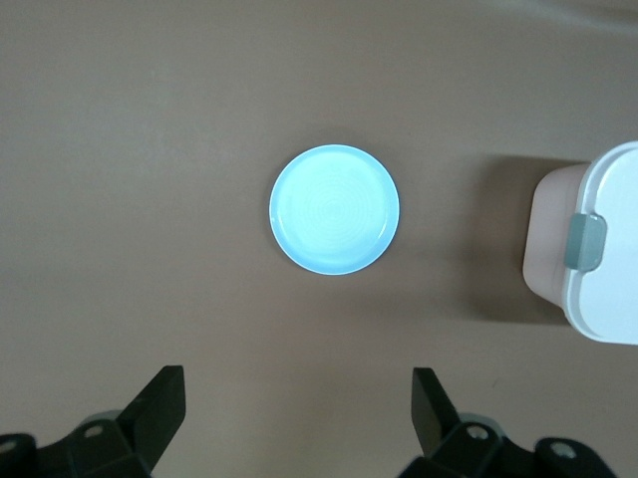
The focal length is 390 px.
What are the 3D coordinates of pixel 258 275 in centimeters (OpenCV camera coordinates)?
(-9.4, 4.8, 57.5)

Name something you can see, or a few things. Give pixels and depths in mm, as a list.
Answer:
- table [299, 383]: 601 mm

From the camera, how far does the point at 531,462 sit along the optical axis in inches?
3.90

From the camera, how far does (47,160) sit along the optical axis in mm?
535

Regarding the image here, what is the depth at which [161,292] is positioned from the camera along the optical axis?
0.569 meters

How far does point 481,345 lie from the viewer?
2.011 feet

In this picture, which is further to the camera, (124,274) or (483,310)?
(483,310)

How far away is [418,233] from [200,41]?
1.352 ft

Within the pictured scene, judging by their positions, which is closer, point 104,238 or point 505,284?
point 104,238

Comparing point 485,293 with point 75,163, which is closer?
point 75,163

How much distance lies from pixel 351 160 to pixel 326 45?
0.165 meters

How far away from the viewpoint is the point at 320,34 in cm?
53.7

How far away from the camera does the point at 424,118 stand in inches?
22.11

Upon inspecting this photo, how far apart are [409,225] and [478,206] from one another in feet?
0.359

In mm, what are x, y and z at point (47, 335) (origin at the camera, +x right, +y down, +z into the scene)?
(-406, 136, 566)

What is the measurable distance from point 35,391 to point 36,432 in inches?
2.58

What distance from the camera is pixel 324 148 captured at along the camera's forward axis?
1.783ft

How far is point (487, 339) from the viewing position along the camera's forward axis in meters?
0.612
